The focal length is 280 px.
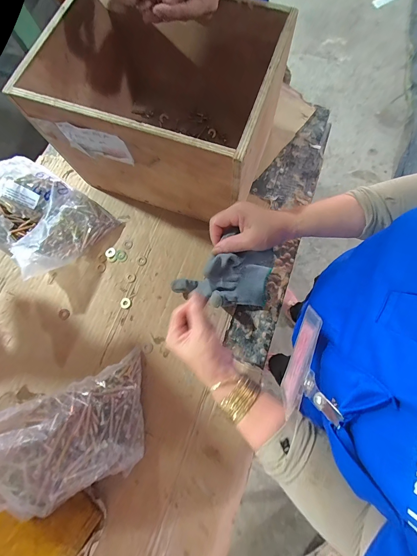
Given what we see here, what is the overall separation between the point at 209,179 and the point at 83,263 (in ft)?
1.046

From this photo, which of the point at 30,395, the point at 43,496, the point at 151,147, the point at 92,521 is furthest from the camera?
the point at 30,395

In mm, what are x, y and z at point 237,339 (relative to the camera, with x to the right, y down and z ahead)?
(54, 105, 515)

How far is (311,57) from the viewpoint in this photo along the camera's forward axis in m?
1.621

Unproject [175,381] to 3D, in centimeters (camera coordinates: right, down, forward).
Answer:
(-5.5, 17.2, 50.2)

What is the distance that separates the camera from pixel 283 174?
56.1 cm

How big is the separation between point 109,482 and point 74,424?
140 millimetres

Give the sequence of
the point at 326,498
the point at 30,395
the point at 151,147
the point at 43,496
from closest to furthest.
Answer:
1. the point at 326,498
2. the point at 151,147
3. the point at 43,496
4. the point at 30,395

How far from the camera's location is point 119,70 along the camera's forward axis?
1.746 feet

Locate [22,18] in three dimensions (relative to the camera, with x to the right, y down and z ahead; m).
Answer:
(-0.888, -1.243, 1.240)

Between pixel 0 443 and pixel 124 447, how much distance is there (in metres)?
0.151

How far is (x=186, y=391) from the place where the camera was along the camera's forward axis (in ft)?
1.630

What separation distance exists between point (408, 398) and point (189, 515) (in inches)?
17.29

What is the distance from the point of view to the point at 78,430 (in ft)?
1.329

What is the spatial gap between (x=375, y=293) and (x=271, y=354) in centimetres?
107.5

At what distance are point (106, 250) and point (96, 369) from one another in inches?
8.53

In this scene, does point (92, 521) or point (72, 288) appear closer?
point (92, 521)

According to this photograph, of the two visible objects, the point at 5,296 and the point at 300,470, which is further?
the point at 5,296

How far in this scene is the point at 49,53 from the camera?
15.08 inches

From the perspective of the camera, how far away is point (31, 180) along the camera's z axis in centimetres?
53.8

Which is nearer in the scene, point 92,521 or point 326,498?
point 326,498

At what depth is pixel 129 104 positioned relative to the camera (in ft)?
1.958

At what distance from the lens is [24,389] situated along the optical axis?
1.706ft
